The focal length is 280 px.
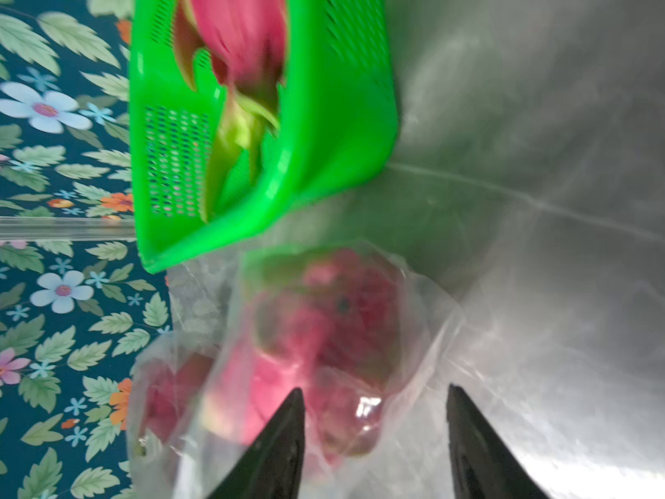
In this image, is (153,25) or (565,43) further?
(153,25)

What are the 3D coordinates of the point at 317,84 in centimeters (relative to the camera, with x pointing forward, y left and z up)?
(10.8, 0.5, 6.0)

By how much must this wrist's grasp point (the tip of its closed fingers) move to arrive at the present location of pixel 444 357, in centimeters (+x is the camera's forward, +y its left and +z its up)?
(6.7, -5.5, -1.2)

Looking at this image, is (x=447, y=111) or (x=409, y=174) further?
(x=409, y=174)

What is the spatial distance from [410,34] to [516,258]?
5.72 inches

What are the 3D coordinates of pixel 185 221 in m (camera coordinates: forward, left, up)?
(0.388, 0.187, 0.035)

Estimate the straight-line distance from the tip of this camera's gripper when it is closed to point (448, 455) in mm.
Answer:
111

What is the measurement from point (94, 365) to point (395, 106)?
2.656 feet

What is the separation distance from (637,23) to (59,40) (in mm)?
542

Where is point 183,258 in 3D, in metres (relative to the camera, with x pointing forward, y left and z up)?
(0.242, 0.117, -0.006)

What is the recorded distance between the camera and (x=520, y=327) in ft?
0.424

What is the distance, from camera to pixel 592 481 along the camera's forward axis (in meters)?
0.109

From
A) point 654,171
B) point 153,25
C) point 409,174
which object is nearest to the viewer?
point 654,171

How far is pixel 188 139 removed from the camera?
401 millimetres

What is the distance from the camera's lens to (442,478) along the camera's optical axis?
16.7 cm

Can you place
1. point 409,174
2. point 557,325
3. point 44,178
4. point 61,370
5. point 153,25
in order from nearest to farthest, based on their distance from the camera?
point 557,325
point 409,174
point 153,25
point 44,178
point 61,370

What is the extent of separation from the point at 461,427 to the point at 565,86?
0.449 feet

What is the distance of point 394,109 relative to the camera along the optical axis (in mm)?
179

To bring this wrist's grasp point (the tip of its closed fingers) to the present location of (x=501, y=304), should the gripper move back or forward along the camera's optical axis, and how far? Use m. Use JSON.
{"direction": "forward", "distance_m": 0.041}

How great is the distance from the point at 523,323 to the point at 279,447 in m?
0.121

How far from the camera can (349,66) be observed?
0.444ft

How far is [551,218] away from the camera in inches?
4.61

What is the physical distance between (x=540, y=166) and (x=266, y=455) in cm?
14.8

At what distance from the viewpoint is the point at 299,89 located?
0.104m

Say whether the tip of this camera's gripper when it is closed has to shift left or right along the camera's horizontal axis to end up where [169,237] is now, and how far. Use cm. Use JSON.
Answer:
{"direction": "left", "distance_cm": 21.0}

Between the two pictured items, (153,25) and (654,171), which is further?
(153,25)

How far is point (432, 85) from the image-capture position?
161 millimetres
